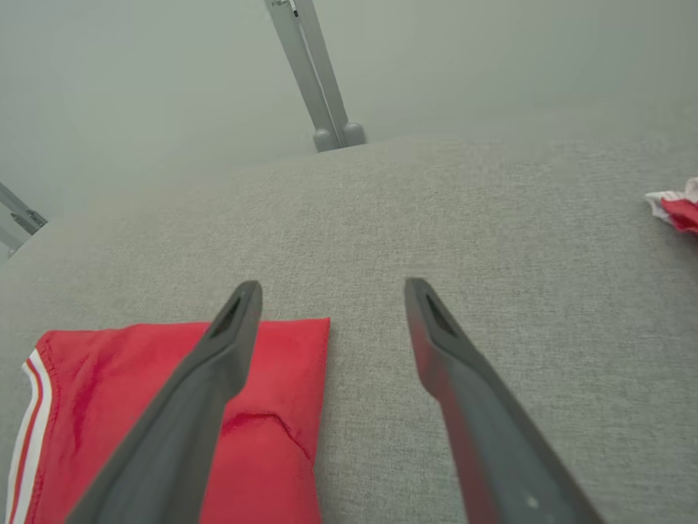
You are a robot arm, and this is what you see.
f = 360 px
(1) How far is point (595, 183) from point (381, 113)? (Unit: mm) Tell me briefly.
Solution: Point (595, 183) and point (381, 113) are 508 millimeters apart.
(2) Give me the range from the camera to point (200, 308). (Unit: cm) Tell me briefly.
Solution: The estimated depth of point (200, 308) from the camera is 29.6 centimeters.
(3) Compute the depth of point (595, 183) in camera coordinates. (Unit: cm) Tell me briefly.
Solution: The z-distance from the camera to point (595, 183) is 27.4 centimeters.
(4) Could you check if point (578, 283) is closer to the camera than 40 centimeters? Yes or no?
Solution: yes
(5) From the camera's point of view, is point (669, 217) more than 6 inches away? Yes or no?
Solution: yes
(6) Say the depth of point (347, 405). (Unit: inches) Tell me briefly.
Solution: The distance from the camera to point (347, 405) is 8.3 inches.
